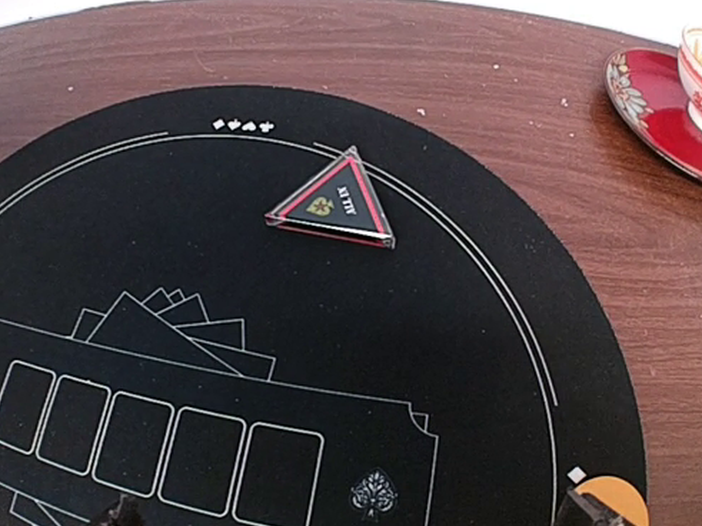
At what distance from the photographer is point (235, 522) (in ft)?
0.60

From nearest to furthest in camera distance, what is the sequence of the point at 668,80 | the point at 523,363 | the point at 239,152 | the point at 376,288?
the point at 523,363, the point at 376,288, the point at 239,152, the point at 668,80

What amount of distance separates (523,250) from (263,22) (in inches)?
11.20

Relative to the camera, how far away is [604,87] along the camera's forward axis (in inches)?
13.27

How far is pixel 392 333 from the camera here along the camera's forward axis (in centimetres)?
22.9

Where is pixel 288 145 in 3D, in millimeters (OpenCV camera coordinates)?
(-38, -72, 291)

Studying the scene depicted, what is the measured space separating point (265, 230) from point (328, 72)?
145 mm

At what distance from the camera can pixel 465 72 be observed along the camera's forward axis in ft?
1.10

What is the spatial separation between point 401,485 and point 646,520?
12.0cm

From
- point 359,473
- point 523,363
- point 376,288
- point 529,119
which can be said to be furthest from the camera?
point 529,119

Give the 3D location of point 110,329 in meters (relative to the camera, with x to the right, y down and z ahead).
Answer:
(-0.124, 0.034, 0.228)

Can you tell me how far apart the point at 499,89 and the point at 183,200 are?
0.760ft

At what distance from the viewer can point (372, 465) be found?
7.79 inches

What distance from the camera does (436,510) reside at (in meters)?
0.19

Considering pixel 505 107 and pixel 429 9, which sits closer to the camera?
pixel 505 107

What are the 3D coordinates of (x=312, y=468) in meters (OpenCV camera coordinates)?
(-0.017, 0.089, 0.197)

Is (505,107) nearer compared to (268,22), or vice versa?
(505,107)

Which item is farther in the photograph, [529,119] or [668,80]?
[668,80]

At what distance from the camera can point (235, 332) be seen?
0.23m

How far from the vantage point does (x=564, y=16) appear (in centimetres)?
41.5

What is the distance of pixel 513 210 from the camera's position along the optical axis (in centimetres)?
26.6

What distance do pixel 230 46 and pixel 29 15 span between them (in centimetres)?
30.7

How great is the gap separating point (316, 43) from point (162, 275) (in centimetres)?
22.1
